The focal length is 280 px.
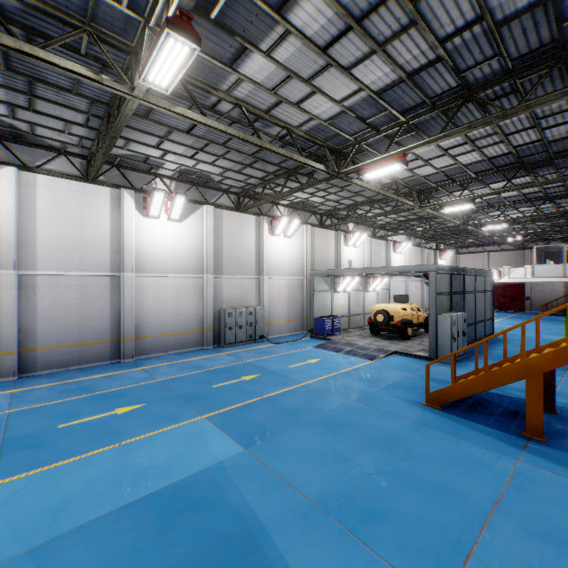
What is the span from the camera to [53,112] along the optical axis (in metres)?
9.21

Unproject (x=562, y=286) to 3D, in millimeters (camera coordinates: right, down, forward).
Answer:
(33279, 265, 33969)

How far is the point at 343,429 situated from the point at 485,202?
1973 cm

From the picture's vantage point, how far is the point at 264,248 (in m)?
18.4

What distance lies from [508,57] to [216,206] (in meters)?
13.4

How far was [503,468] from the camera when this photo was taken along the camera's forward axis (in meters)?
5.58

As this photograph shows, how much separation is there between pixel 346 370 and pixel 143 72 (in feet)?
37.2

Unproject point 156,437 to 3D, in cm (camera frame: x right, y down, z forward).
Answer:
(-299, 362, 667)

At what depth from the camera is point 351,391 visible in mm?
9523

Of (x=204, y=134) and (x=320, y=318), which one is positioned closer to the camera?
(x=204, y=134)

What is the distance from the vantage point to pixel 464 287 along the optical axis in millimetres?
15695

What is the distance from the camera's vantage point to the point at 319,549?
387 cm

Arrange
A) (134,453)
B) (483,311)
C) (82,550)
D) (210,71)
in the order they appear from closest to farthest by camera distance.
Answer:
(82,550)
(134,453)
(210,71)
(483,311)

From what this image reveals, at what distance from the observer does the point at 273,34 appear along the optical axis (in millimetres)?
6328

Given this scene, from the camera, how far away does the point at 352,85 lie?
7.97 meters

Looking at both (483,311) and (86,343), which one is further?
(483,311)

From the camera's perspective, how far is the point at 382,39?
647 centimetres

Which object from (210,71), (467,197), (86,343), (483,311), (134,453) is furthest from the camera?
(483,311)

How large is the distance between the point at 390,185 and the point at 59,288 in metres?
16.0

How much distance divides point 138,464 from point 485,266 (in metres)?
46.4

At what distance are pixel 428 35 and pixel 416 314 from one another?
50.5ft

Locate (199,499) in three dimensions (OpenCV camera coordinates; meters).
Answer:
(-1.42, 3.62, 4.77)

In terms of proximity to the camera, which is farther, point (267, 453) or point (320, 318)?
point (320, 318)
